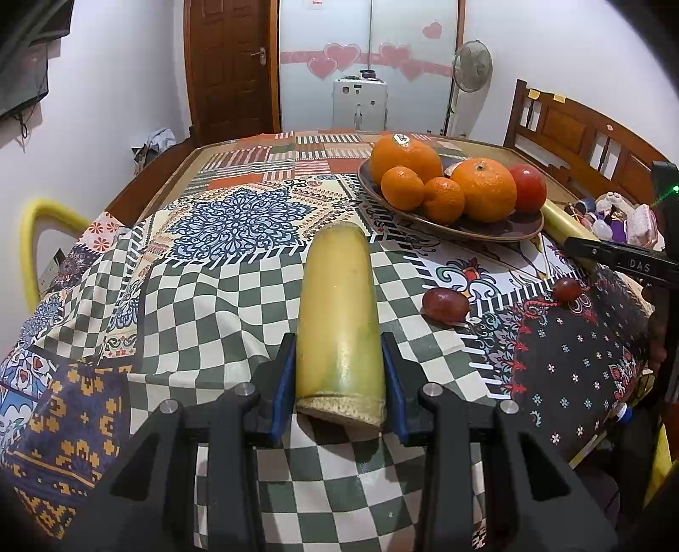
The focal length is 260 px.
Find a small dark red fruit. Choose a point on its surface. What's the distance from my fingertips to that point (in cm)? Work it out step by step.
Where the fingertips would meet: pixel (340, 342), depth ≈ 13.1 cm
Small dark red fruit: pixel (446, 305), depth ≈ 13.5 cm
Ahead = object depth − fingertip depth = 13.5 − 13.1 = 0.4 cm
Right of the fingertips ≈ 5.8 cm
Down from the fingertips ≈ -1.8 cm
Straight-line distance = √(ahead² + right² + down²) = √(0.4² + 5.8² + (-1.8)²) = 6.1 cm
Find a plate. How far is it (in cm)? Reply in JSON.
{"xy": [520, 226], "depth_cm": 19.8}
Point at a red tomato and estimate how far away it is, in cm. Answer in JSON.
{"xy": [531, 190], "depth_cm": 18.7}
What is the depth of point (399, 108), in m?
1.818
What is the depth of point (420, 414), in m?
0.068
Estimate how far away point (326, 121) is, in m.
1.841
